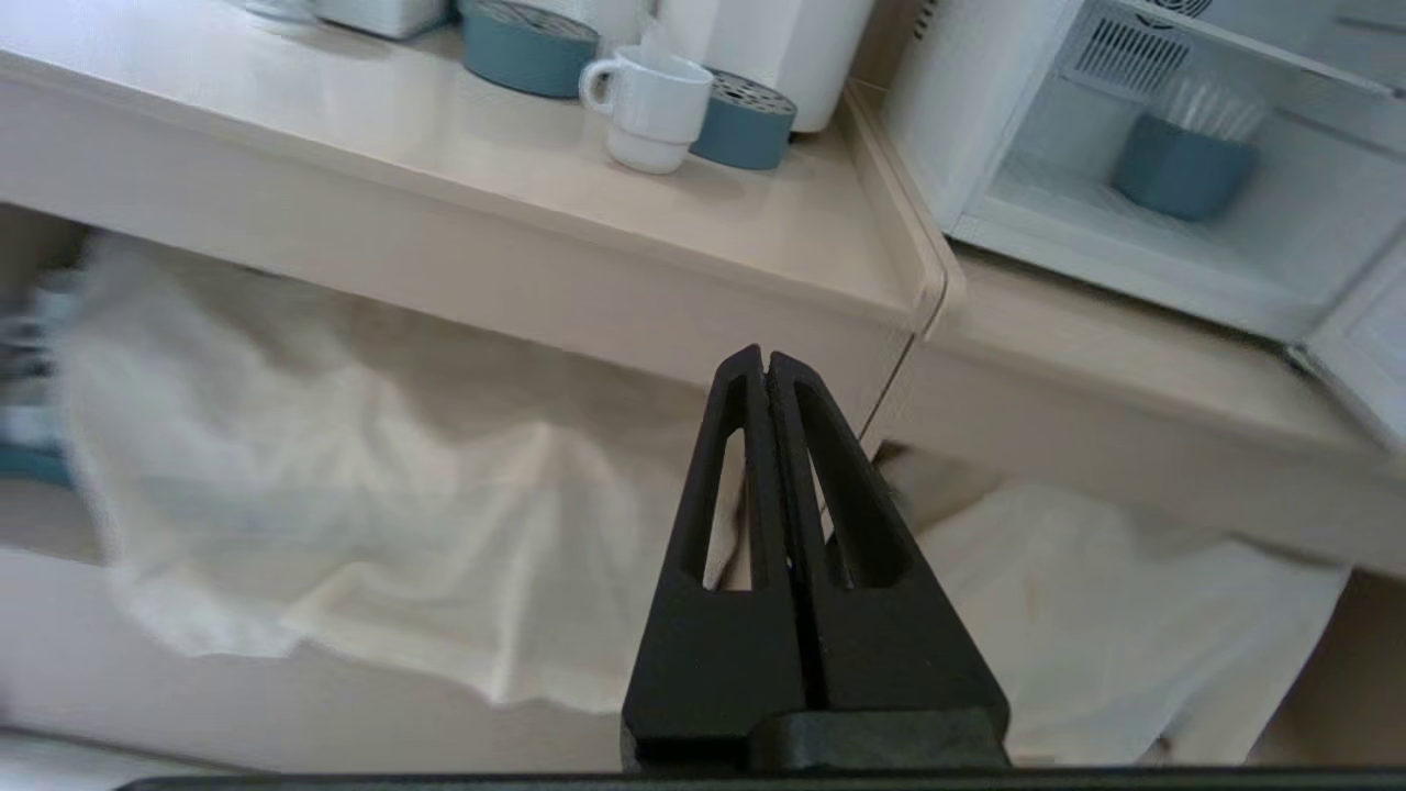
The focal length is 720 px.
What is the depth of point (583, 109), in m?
0.62
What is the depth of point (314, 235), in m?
0.47
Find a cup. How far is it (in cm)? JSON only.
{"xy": [650, 106], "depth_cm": 50.3}
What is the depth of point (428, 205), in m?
0.45
